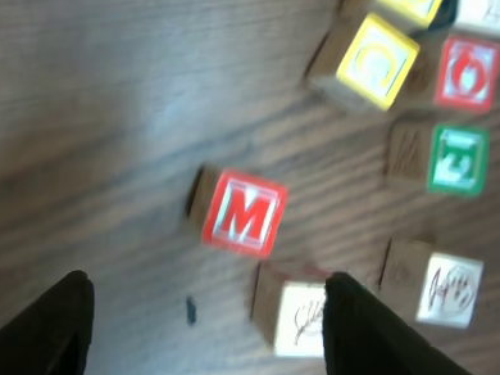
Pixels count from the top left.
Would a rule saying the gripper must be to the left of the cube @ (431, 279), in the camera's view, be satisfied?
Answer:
Yes.
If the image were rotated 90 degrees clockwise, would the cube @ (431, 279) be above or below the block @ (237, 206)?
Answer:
Below.
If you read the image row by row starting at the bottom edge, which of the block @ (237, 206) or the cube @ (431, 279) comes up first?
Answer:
The cube.
